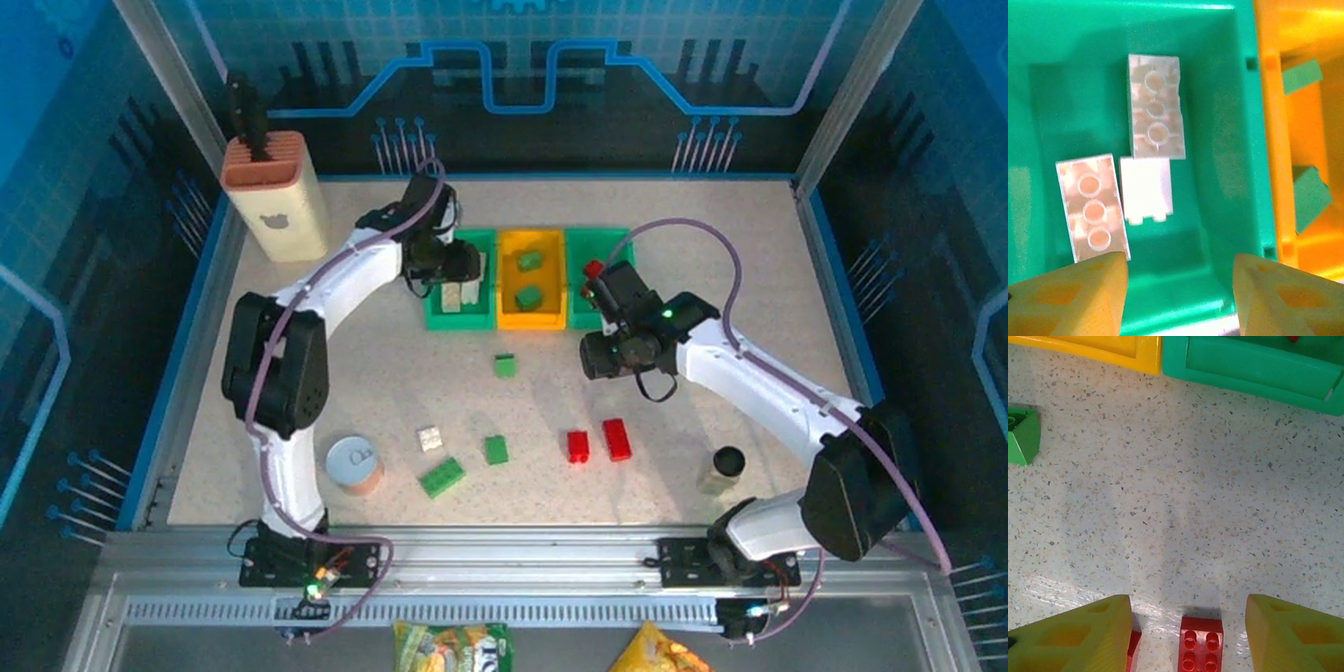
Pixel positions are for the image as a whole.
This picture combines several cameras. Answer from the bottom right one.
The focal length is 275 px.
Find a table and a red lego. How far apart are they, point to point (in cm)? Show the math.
Table: pixel (1162, 574), depth ~ 21.4 cm
Red lego: pixel (1202, 645), depth ~ 19.7 cm
Offset across the image ~ 5.6 cm
Depth offset = 21.4 - 19.7 = 1.7 cm
Total distance = sqrt(offset across the image**2 + depth offset**2) = sqrt(5.6**2 + 1.7**2) = 5.9 cm
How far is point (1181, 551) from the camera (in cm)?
21.2
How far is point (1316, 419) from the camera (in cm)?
20.0
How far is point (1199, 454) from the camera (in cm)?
20.7
